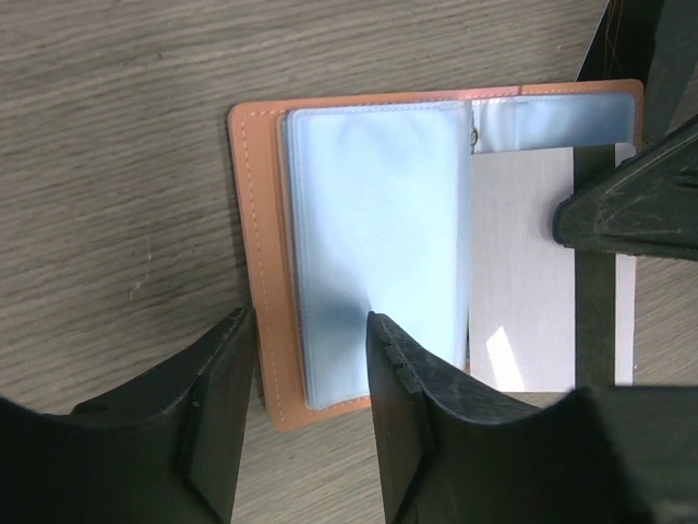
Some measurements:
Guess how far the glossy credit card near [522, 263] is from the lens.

0.170 m

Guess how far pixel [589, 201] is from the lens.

0.157 m

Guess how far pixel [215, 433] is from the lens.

0.089 m

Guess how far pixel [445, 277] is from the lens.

0.164 m

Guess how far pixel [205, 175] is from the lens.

0.136 m

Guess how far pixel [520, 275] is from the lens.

0.171 m

